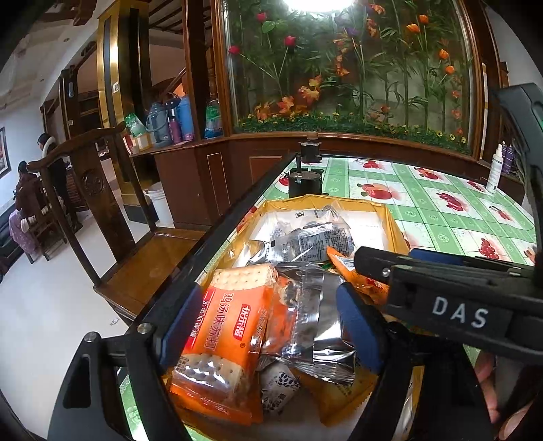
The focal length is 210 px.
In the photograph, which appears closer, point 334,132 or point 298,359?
point 298,359

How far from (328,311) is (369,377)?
0.203 feet

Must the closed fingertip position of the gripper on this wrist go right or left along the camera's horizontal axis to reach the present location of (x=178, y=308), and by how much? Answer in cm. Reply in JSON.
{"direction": "left", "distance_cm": 4.0}

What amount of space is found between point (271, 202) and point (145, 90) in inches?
83.43

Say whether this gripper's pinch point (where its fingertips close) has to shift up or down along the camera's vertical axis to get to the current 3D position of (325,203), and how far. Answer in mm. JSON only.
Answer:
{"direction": "up", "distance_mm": 72}

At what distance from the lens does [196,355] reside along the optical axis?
0.386ft

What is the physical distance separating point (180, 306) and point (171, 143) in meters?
1.632

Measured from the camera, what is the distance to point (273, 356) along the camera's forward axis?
0.122 meters

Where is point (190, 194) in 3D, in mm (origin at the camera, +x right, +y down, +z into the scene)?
(-599, -257, 1492)

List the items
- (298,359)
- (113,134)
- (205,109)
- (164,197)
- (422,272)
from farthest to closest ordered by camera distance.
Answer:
(164,197)
(205,109)
(113,134)
(298,359)
(422,272)

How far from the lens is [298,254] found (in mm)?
206

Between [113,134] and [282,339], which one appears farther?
[113,134]

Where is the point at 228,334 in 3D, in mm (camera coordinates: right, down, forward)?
(-28, 70, 124)

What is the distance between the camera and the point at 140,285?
576 millimetres

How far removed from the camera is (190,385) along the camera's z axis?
0.096 meters

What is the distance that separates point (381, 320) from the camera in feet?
0.240

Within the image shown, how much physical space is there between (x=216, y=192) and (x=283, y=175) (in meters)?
1.130

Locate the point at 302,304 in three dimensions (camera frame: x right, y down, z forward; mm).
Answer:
(24, 55, 144)

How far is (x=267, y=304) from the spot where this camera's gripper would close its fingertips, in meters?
0.025

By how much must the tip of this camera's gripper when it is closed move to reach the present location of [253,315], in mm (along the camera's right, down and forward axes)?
(-11, 24, 1)

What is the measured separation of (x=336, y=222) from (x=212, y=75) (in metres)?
1.626

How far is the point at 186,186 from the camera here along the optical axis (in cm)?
146.2

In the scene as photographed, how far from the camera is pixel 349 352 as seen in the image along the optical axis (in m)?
0.110

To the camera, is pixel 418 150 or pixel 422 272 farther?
pixel 418 150

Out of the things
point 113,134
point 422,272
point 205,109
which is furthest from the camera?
point 205,109

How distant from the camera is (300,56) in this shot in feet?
3.168

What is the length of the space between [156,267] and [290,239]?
61.6 cm
